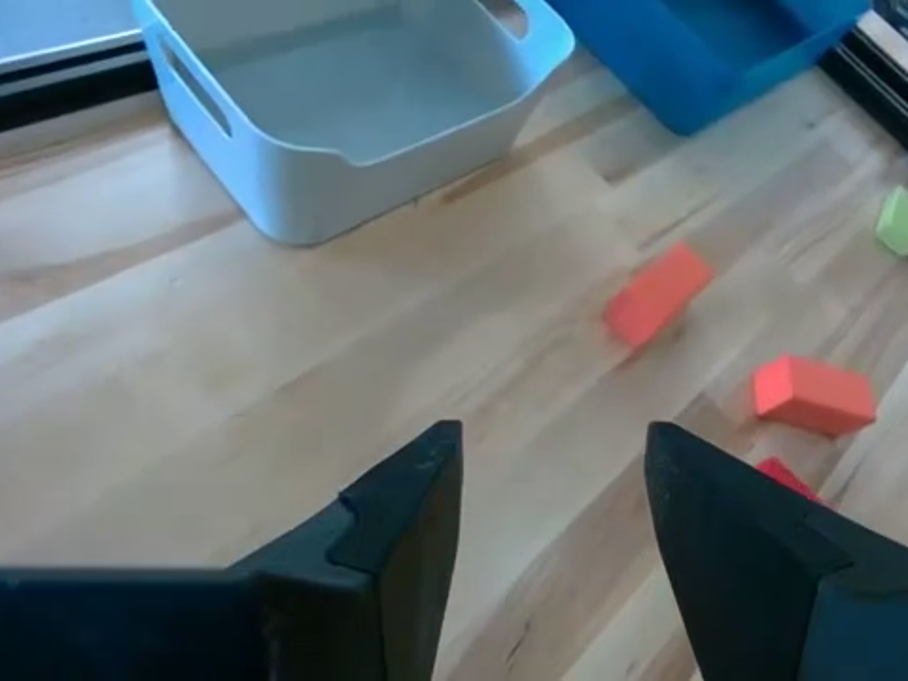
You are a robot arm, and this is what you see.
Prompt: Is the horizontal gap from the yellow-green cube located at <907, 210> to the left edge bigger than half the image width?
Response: Yes

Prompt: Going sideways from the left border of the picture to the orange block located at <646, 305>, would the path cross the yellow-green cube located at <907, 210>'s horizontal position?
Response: No

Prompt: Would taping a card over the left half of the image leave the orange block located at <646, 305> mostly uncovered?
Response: Yes

